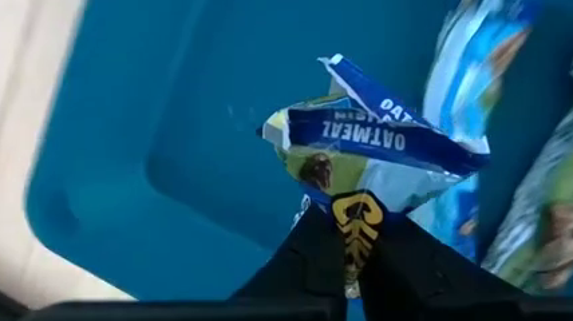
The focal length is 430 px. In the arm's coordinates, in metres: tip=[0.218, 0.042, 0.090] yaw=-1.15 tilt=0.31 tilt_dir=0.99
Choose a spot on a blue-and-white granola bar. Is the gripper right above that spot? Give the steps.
Blue-and-white granola bar: at (372, 137)
Spot straight below the gripper: (359, 147)
Error right in the picture ≈ 0.008 m
Error up in the picture ≈ 0.018 m
Picture right, in the arm's axes = (cos(yaw), sin(yaw)) = (cos(-1.15), sin(-1.15)) = (0.408, -0.913)
Picture up, in the arm's axes = (-sin(yaw), cos(yaw)) = (0.913, 0.408)
Move = error right · picture right + error up · picture up = 0.008 · (0.408, -0.913) + 0.018 · (0.913, 0.408) = (0.020, 0.000) m
Target = tip + move = (0.218, 0.042) + (0.020, 0.000) = (0.238, 0.042) m
Distance to move = √(0.020² + 0.000²) = 0.02000 m
Lined up (within 0.02 m)? 0.02000 ≥ 0.02, so no
